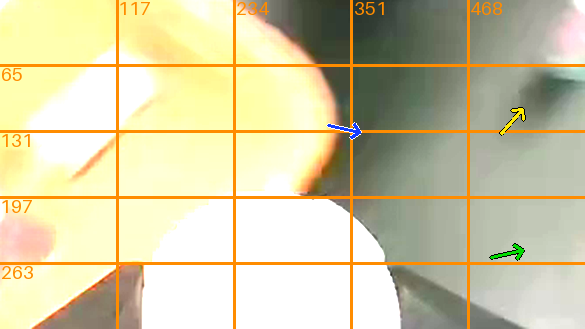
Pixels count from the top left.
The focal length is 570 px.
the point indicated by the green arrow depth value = 0.26 meters
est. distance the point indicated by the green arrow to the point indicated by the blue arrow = 0.09 meters
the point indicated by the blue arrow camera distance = 0.28 meters
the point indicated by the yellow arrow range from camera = 0.27 meters
